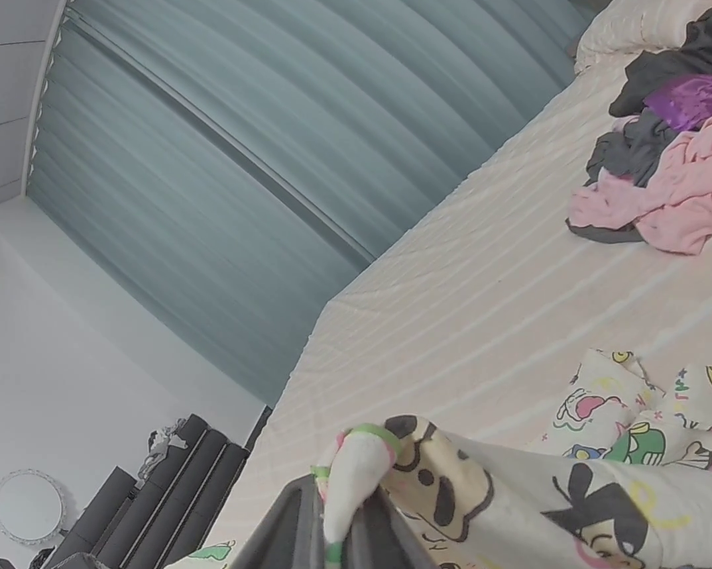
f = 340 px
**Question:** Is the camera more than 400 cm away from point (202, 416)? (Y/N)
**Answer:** N.

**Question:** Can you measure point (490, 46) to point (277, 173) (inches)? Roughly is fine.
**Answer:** 46 in.

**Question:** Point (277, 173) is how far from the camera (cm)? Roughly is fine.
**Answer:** 170 cm.

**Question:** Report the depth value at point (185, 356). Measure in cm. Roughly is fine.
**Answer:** 243 cm.

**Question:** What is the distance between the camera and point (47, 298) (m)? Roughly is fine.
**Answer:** 2.00 m.

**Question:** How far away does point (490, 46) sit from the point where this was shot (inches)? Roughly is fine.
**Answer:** 49 in.

